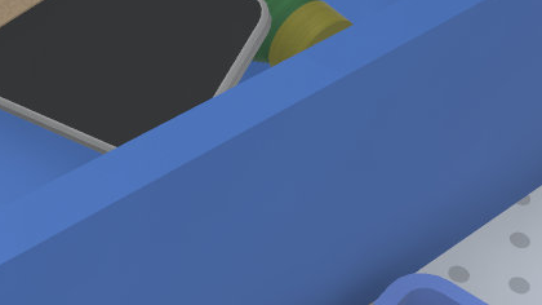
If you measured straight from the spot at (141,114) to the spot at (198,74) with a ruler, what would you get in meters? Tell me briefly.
Roughly 0.023 meters.

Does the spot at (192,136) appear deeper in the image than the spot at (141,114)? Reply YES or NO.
NO

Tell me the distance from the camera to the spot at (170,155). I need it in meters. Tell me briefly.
Around 0.342 meters.

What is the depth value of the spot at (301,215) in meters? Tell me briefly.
Somewhere near 0.400 meters.

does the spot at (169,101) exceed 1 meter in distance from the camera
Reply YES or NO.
NO

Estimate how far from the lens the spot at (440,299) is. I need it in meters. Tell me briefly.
Roughly 0.462 meters.

